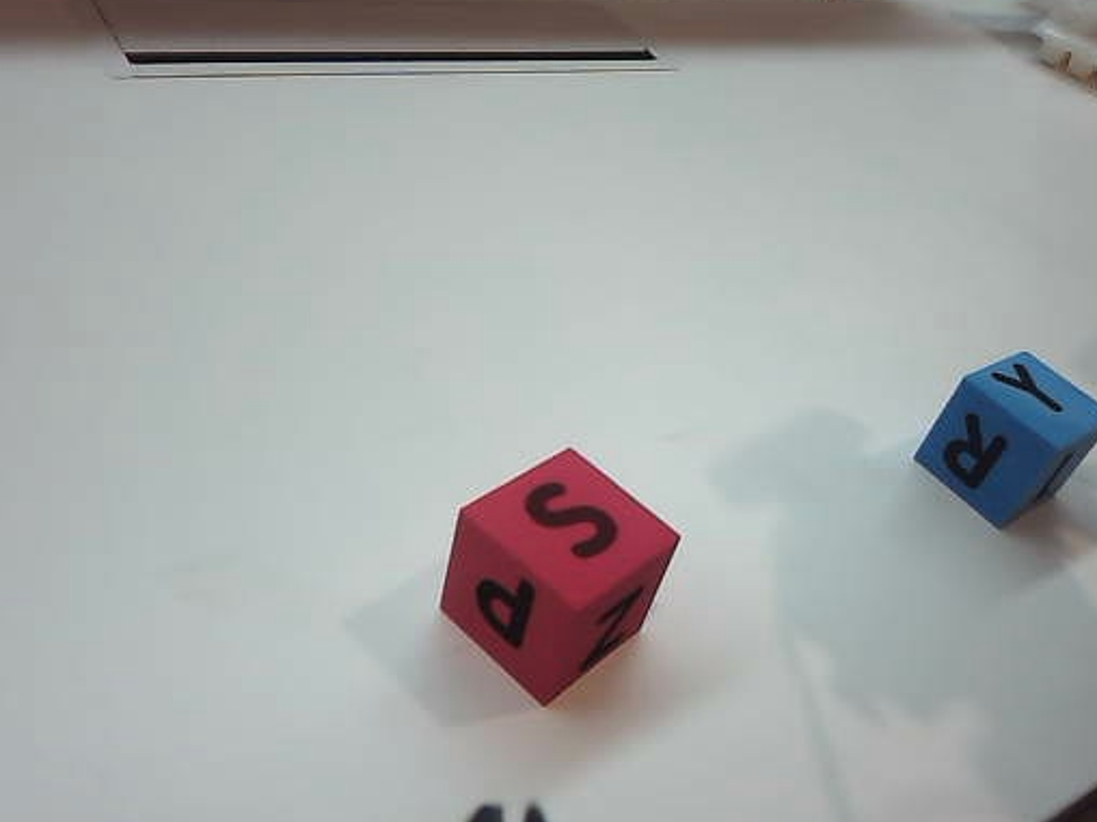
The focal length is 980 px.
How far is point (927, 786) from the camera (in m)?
0.336
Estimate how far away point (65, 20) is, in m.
0.599
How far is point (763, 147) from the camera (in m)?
0.705
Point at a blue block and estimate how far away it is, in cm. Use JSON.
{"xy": [1013, 436], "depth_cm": 42.6}
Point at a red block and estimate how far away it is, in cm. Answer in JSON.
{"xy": [560, 572], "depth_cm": 30.0}
